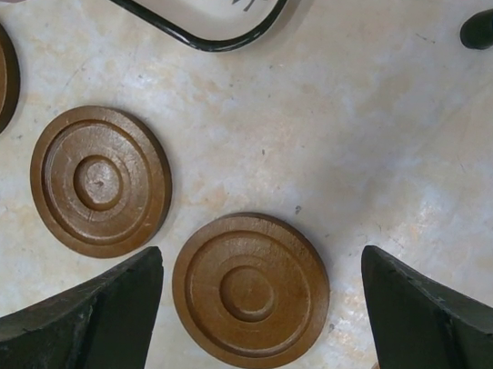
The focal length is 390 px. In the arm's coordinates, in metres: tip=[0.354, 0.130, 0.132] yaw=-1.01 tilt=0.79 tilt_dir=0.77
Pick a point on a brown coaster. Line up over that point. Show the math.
Brown coaster: at (102, 187)
Spot straight below the gripper: (299, 214)
Offset right in the picture ≈ -0.144 m
Offset up in the picture ≈ 0.015 m
Picture right, in the arm's axes = (cos(yaw), sin(yaw)) = (cos(-1.01), sin(-1.01)) = (0.532, -0.847)
Picture up, in the arm's axes = (-sin(yaw), cos(yaw)) = (0.847, 0.532)
Move = offset right × picture right + offset up × picture up = -0.144 × (0.532, -0.847) + 0.015 × (0.847, 0.532) = (-0.064, 0.130) m
Goal = tip + move = (0.354, 0.130) + (-0.064, 0.130) = (0.290, 0.260) m
Length of the move = √((-0.064)² + 0.130²) = 0.145 m
Lined up already (within 0.02 m)? 0.145 ≥ 0.02, so no
